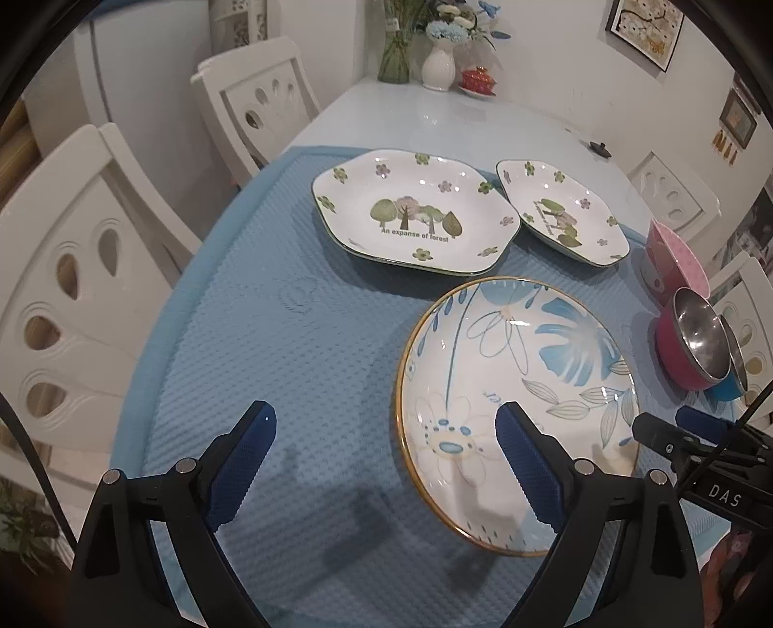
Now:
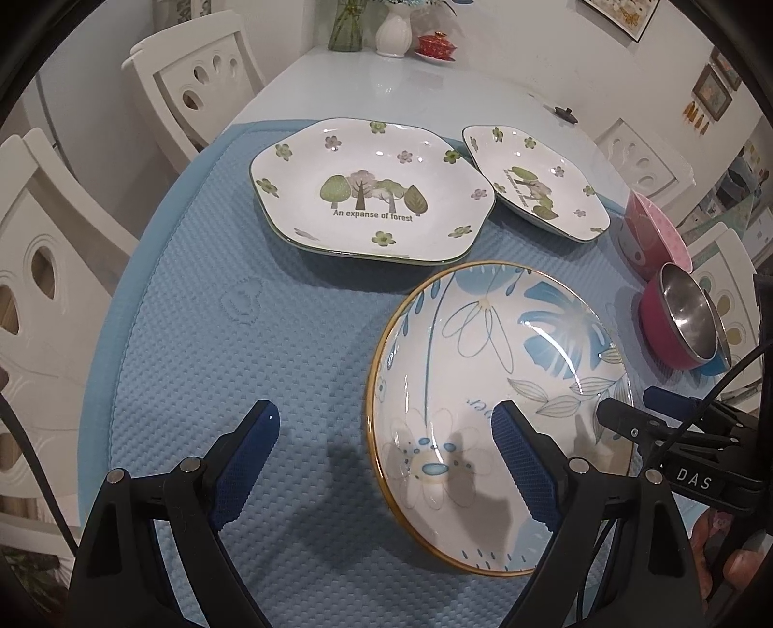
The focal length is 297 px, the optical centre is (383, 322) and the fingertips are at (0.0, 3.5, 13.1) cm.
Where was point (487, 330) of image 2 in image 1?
[506, 336]
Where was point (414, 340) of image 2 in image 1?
[442, 336]
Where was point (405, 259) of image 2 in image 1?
[439, 269]
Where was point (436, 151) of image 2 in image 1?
[472, 183]
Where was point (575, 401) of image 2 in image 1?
[584, 407]
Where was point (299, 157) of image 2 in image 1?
[353, 181]
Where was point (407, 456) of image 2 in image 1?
[428, 432]
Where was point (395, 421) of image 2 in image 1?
[420, 400]
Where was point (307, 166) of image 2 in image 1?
[360, 188]
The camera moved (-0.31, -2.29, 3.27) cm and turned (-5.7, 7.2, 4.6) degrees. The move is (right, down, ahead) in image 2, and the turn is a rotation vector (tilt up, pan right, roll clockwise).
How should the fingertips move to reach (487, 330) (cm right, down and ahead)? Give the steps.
Same point in image 1: (506, 336)
Lens distortion: small
Corrected for the turn = (506, 336) rotated by (5.7, -7.2, -4.6) degrees = (464, 298)
Shift in y = 298 − 330 = -32 px
Pixels from centre = 298 − 322 = -24 px
Depth = (focal length × move down − pixels from centre × move ahead) ÷ shift = (297 × (-2.29) − (-24) × 3.27) ÷ (-32) = (-680.13 − (-78.48)) ÷ (-32) = -601.65 ÷ (-32) = 18.8 cm
Right of the camera ≈ 6.9 cm
Down from the camera ≈ 0.6 cm
Offset = (right, down, depth) − fingertips = (6.9, 0.6, 18.8) − (0.0, 3.5, 13.1) = (6.9, -2.9, 5.7) cm
Is that point where the fingertips would close? no
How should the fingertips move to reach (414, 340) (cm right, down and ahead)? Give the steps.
Same point in image 1: (442, 336)
Lens distortion: small
Corrected for the turn = (442, 336) rotated by (5.7, -7.2, -4.6) degrees = (404, 303)
Shift in y = 303 − 340 = -37 px
Pixels from centre = 303 − 322 = -19 px
Depth = (focal length × move down − pixels from centre × move ahead) ÷ shift = (297 × (-2.29) − (-19) × 3.27) ÷ (-37) = (-680.13 − (-62.13)) ÷ (-37) = -618 ÷ (-37) = 16.7 cm
Right of the camera = (x − centre x) × depth ÷ focal length = (414 − 383) × 16.7 ÷ 297 = 1.7 cm
Down from the camera = (y − centre y) × depth ÷ focal length = (340 − 322) × 16.7 ÷ 297 = 1.0 cm
Offset = (right, down, depth) − fingertips = (1.7, 1.0, 16.7) − (0.0, 3.5, 13.1) = (1.7, -2.5, 3.6) cm
Is that point where the fingertips would close? no
